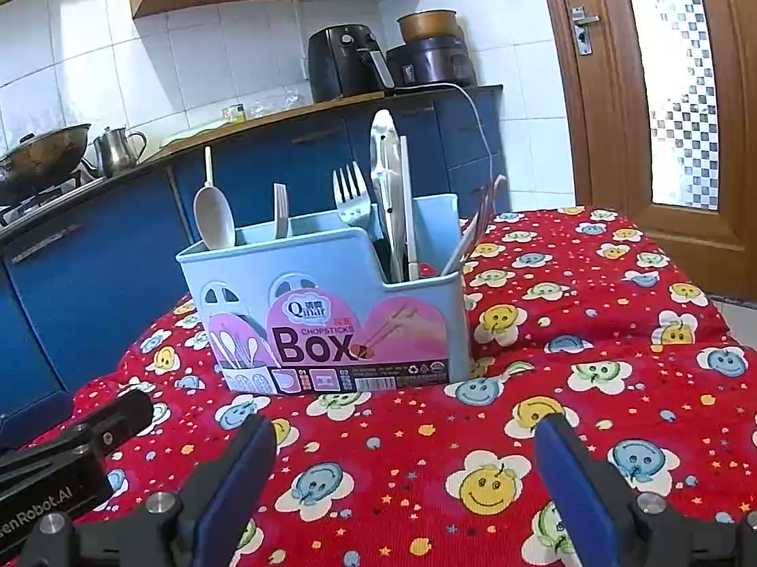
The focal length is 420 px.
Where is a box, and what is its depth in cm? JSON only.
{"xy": [298, 314], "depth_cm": 25.1}
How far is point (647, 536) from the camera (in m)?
0.063
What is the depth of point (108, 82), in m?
0.884
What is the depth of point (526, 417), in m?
0.213
